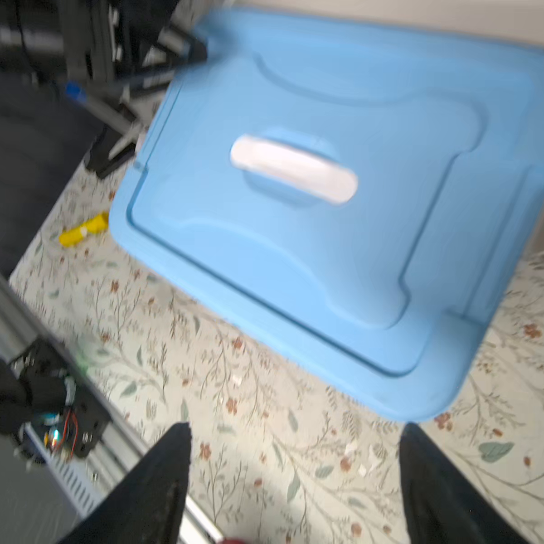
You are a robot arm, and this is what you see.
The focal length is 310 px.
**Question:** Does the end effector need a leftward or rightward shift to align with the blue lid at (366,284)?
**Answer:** From what I can see, right.

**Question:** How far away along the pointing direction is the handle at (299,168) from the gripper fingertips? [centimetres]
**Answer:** 17 cm ahead.

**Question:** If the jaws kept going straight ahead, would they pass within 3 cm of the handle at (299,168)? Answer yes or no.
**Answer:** No

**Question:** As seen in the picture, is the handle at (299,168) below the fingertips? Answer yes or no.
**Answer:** No.

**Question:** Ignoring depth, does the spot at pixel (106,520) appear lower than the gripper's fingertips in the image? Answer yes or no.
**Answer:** Yes.

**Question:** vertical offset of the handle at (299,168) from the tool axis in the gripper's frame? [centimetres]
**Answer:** Move 5 cm up.

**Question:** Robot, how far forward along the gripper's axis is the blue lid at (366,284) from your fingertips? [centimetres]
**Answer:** Approximately 11 cm.

